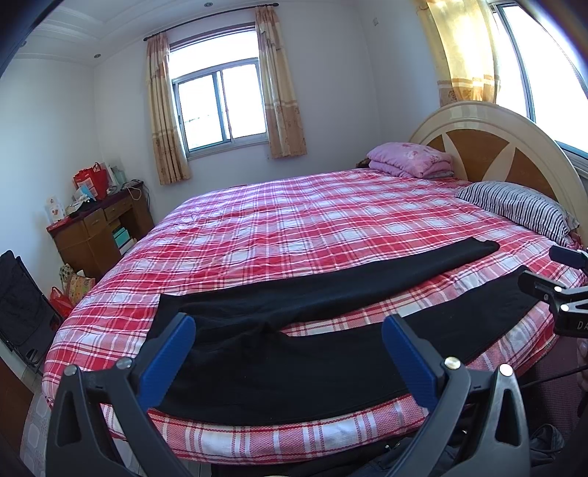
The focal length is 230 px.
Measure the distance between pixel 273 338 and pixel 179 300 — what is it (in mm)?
248

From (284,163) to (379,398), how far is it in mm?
2369

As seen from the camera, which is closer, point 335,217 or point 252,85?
point 335,217

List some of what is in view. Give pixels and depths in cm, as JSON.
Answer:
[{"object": "bed", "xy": [294, 220], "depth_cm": 81.4}, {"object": "black pants", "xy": [294, 367], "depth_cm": 29.7}]

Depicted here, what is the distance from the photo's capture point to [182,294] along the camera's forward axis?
0.482 m

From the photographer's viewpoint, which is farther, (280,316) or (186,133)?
(186,133)

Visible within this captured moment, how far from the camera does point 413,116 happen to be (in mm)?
1490

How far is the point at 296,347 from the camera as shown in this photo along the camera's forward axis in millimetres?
324

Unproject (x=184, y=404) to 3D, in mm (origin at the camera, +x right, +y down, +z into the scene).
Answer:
(-151, 228, 248)

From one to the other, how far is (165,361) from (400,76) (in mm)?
2400

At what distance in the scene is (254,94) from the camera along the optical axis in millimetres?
2025

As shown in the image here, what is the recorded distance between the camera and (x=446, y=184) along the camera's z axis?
102.0 centimetres

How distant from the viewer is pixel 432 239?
55.4cm

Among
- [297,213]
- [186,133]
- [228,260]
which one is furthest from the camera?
[186,133]

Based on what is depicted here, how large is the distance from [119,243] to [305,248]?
2046 mm

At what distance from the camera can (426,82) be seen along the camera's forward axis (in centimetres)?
113.7

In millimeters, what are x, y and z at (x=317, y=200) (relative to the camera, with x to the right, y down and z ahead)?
(137, -223, 998)

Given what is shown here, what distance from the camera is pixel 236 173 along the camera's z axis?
7.617 ft
